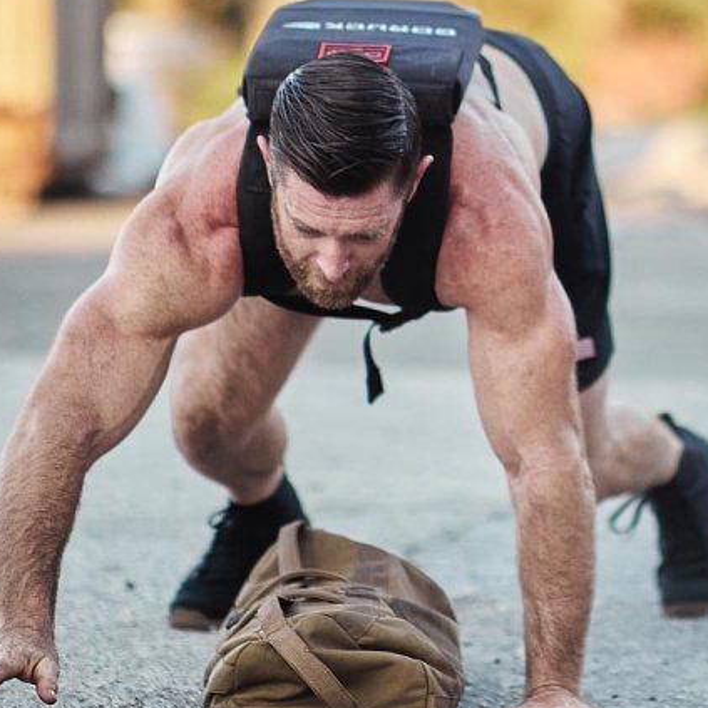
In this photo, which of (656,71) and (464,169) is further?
(656,71)

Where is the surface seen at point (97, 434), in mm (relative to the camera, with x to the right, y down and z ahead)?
(-444, 139, 3530)

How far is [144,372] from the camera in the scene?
3.51 metres

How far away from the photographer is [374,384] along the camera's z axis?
12.1 feet

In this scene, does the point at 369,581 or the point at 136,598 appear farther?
the point at 136,598

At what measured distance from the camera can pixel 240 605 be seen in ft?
12.6

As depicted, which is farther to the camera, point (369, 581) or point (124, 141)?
point (124, 141)

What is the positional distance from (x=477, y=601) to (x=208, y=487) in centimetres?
121

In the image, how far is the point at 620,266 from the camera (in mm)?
10624

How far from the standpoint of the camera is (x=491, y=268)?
11.3 ft

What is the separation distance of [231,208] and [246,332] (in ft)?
2.10

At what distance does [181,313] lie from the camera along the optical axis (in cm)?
347

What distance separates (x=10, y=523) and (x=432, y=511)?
2087mm

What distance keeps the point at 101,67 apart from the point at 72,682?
9.81 m

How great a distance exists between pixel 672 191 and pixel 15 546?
11.2 meters

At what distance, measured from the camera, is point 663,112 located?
77.8 ft

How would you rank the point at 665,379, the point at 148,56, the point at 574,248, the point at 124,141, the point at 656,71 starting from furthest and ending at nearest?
1. the point at 656,71
2. the point at 148,56
3. the point at 124,141
4. the point at 665,379
5. the point at 574,248

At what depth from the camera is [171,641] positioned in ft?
13.9

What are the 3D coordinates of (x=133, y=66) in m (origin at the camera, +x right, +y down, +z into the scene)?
(-1.94, -2.53, 17.71)

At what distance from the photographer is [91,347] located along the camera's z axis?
3.50m

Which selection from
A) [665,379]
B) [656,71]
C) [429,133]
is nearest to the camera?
[429,133]

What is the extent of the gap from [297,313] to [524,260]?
71cm

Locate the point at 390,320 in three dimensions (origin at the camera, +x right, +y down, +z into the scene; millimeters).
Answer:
(67, -61, 3687)
